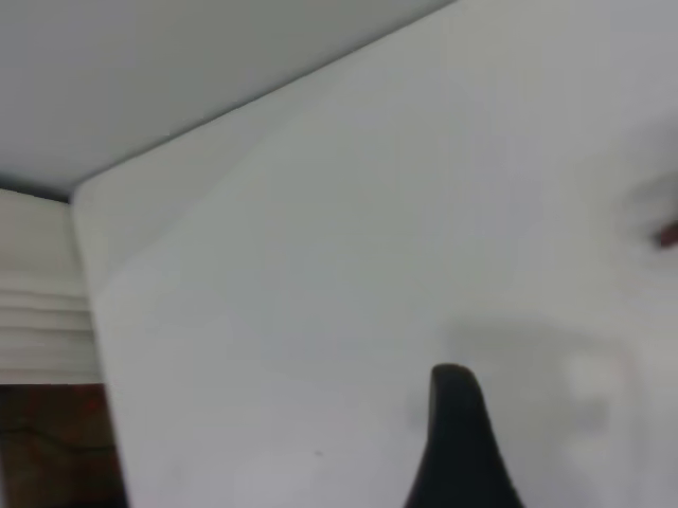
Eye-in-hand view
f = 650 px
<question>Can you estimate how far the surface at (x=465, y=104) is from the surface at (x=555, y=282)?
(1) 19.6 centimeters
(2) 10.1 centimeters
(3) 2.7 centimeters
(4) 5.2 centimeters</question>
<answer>(1) 19.6 centimeters</answer>
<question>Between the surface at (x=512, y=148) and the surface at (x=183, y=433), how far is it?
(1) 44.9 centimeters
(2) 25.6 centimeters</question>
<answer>(1) 44.9 centimeters</answer>
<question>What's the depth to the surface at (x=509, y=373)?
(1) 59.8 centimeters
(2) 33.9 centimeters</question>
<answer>(1) 59.8 centimeters</answer>
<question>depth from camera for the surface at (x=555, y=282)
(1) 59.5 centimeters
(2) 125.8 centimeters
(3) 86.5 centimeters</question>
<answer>(1) 59.5 centimeters</answer>
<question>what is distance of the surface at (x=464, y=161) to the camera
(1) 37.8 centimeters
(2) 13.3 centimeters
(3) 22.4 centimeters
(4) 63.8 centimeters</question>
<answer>(4) 63.8 centimeters</answer>
